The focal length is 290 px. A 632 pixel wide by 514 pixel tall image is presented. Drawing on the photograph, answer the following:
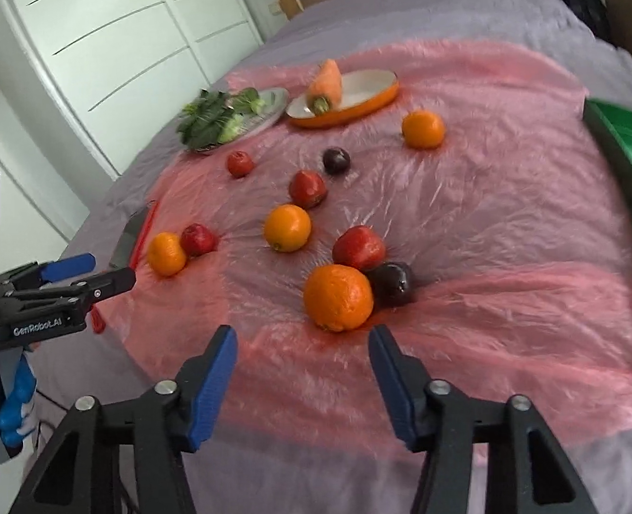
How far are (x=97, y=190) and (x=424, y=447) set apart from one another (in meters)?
1.391

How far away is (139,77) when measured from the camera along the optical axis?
2.851 ft

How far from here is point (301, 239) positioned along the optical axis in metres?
0.230

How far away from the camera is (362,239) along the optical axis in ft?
0.623

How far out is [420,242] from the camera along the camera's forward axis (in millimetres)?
184

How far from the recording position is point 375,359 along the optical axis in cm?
10.5

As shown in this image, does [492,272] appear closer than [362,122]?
Yes

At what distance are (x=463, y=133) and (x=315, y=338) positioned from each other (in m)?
0.227

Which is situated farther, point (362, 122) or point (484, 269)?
point (362, 122)

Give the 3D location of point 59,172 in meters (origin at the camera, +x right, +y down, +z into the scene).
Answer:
(-1.298, -0.430, 1.005)

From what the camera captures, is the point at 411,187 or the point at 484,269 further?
the point at 411,187

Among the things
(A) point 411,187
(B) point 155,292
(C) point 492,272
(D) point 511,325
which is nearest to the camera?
(D) point 511,325

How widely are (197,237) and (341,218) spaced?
5.43 inches

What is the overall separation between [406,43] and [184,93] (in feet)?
3.690

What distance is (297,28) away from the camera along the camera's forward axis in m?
1.040

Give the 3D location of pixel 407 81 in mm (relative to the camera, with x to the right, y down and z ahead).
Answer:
(138, -258, 360)

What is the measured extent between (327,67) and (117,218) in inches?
17.45

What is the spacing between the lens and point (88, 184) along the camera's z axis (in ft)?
3.213

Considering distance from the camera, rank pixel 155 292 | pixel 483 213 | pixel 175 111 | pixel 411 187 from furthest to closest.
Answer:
pixel 175 111
pixel 155 292
pixel 411 187
pixel 483 213

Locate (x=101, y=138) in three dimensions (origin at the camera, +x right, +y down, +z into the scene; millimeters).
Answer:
(-778, -435, 784)

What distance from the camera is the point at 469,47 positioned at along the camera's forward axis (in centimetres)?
30.9

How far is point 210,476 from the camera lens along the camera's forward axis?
132 millimetres
